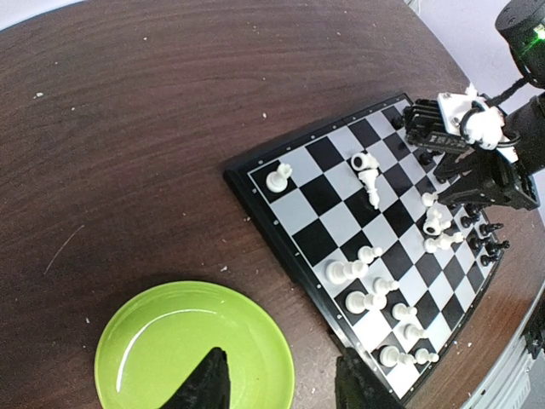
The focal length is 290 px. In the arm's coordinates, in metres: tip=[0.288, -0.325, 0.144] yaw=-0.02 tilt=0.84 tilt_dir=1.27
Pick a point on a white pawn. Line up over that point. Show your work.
White pawn: at (277, 179)
Spot straight below the gripper: (233, 337)
Gap right in the image ≈ 0.026 m
Gap up in the image ≈ 0.129 m
Image right, in the arm's axes = (cos(yaw), sin(yaw)) = (cos(-0.02), sin(-0.02)) = (1.000, -0.020)
Image up, in the arm's axes = (-sin(yaw), cos(yaw)) = (0.020, 1.000)
Move = gap right × image right + gap up × image up = 0.026 × (1.000, -0.020) + 0.129 × (0.020, 1.000) = (0.029, 0.128) m
Target = tip + move = (0.288, -0.325) + (0.029, 0.128) = (0.317, -0.197) m
Length of the move = √(0.029² + 0.128²) = 0.131 m
Lined up already (within 0.02 m)? 0.131 ≥ 0.02, so no
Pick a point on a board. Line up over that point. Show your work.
Board: at (315, 223)
Spot straight below the gripper: (233, 337)
Gap right in the image ≈ 0.064 m
Gap up in the image ≈ 0.096 m
Image right, in the arm's axes = (cos(yaw), sin(yaw)) = (cos(-0.02), sin(-0.02)) = (1.000, -0.020)
Image up, in the arm's axes = (-sin(yaw), cos(yaw)) = (0.020, 1.000)
Move = gap right × image right + gap up × image up = 0.064 × (1.000, -0.020) + 0.096 × (0.020, 1.000) = (0.066, 0.095) m
Target = tip + move = (0.288, -0.325) + (0.066, 0.095) = (0.354, -0.230) m
Length of the move = √(0.066² + 0.095²) = 0.116 m
Lined up already (within 0.02 m)? 0.116 ≥ 0.02, so no
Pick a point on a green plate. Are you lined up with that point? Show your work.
Green plate: at (156, 340)
Spot straight below the gripper: (233, 337)
Gap right in the image ≈ -0.060 m
Gap up in the image ≈ -0.006 m
Image right, in the arm's axes = (cos(yaw), sin(yaw)) = (cos(-0.02), sin(-0.02)) = (1.000, -0.020)
Image up, in the arm's axes = (-sin(yaw), cos(yaw)) = (0.020, 1.000)
Move = gap right × image right + gap up × image up = -0.060 × (1.000, -0.020) + (-0.006) × (0.020, 1.000) = (-0.060, -0.005) m
Target = tip + move = (0.288, -0.325) + (-0.060, -0.005) = (0.228, -0.330) m
Length of the move = √((-0.060)² + (-0.005)²) = 0.060 m
Lined up (within 0.02 m)? 0.060 ≥ 0.02, so no
